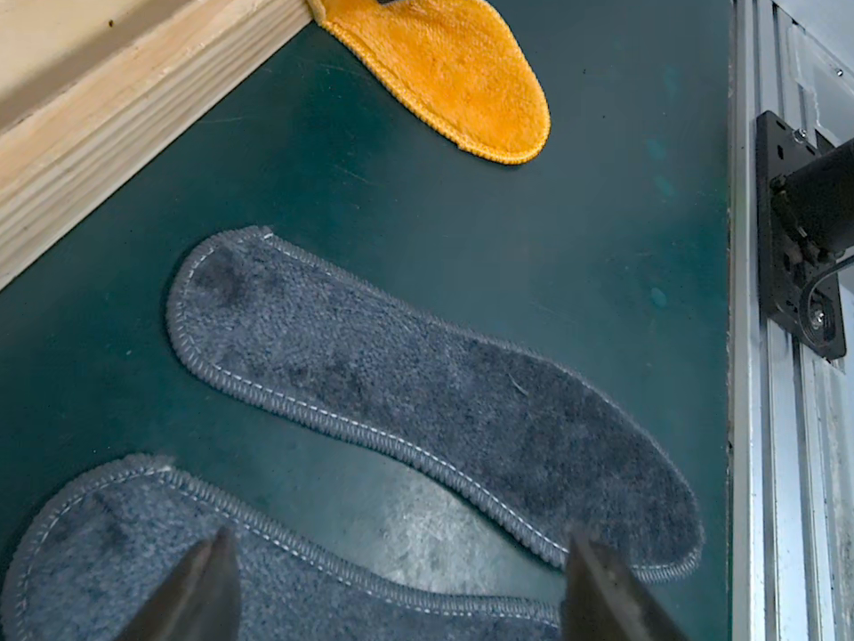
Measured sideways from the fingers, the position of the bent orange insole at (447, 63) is 2.4 centimetres right.
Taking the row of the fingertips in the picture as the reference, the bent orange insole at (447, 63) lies above it.
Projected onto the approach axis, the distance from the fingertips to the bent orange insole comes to 28.0 centimetres.
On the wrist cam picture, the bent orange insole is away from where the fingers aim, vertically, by 1.7 centimetres up.
